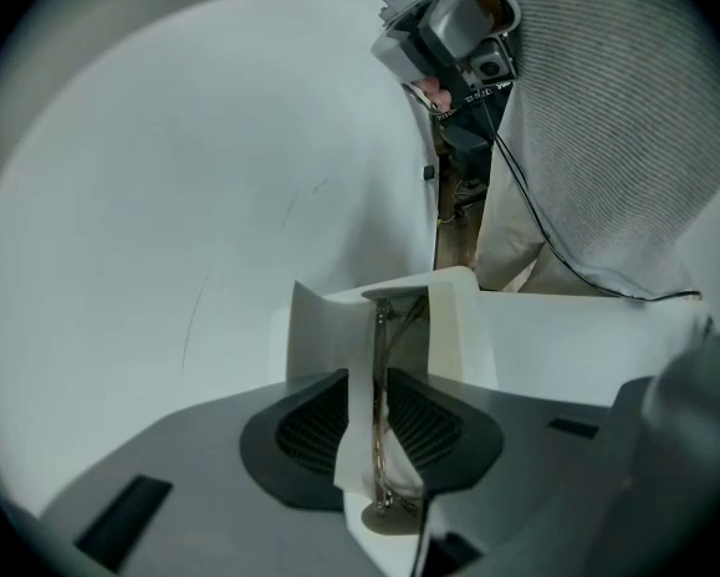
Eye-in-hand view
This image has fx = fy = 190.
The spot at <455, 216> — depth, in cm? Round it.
About 118 cm.
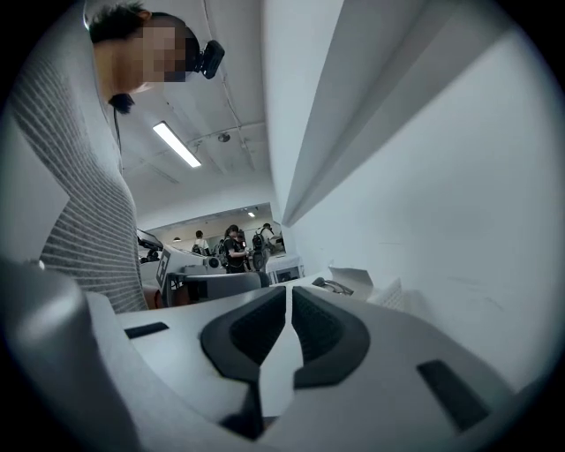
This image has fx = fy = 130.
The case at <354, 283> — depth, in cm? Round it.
About 29 cm.
